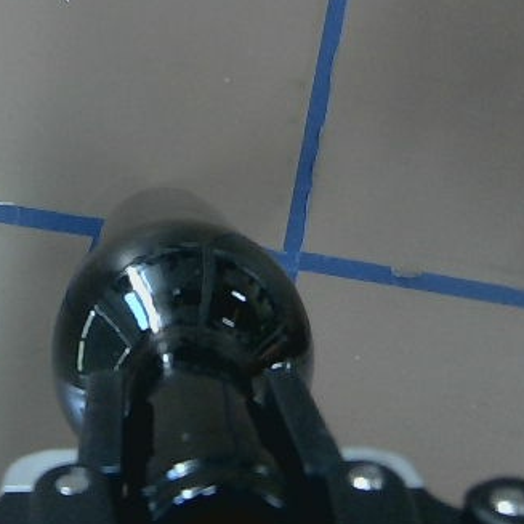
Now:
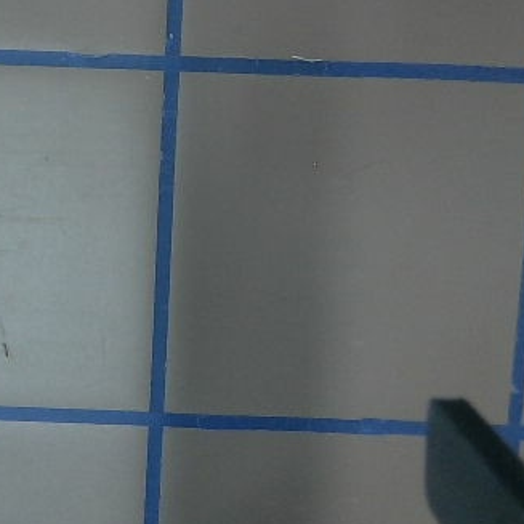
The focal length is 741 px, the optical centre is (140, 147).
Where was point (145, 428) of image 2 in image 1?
out of view
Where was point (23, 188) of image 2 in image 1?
out of view
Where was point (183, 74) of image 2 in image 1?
out of view
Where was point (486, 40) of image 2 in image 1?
[219, 206]
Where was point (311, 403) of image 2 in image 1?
out of view
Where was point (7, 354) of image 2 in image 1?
out of view
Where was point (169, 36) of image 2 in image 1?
out of view
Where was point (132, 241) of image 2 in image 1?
out of view
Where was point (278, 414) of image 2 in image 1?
out of view
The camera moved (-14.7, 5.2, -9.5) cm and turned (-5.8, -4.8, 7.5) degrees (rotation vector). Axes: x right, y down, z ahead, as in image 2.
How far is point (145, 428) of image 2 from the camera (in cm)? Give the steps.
In image 1: out of view, so can't triangulate
Depth ≈ 50.2 cm
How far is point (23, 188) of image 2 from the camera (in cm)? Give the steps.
In image 1: out of view, so can't triangulate
Depth ≈ 48.7 cm
